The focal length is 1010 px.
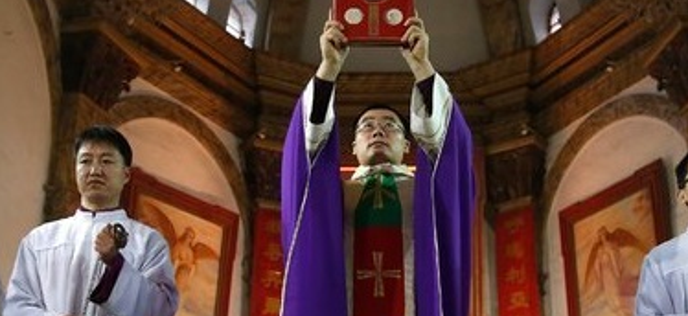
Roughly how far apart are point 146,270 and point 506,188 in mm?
9115

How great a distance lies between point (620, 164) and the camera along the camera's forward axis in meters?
11.5

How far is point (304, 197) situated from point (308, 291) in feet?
1.29

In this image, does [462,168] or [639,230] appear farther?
[639,230]

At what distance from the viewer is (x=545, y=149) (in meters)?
12.6

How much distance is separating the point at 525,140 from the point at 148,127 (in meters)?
4.52

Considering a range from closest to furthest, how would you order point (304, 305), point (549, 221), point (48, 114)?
point (304, 305) < point (48, 114) < point (549, 221)

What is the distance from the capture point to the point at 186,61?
39.0 feet

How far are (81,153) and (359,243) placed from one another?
119 cm

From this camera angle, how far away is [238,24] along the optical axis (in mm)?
13636

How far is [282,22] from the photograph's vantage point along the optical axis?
44.9 ft

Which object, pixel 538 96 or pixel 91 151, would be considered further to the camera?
pixel 538 96

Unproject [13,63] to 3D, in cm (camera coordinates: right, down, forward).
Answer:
(-294, -84, 928)

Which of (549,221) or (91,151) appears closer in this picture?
(91,151)

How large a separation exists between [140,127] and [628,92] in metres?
5.49

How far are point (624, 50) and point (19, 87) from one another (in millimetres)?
6462

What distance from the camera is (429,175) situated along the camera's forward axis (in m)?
4.17

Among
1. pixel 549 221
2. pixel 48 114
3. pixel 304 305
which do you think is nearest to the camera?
pixel 304 305

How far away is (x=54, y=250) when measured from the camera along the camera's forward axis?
4.00 meters

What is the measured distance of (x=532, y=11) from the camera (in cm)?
1345

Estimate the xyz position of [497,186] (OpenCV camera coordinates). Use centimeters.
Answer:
(195, 36, 1270)

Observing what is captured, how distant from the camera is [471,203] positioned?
424 cm

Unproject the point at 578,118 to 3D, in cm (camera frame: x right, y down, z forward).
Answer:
(284, -48, 1212)
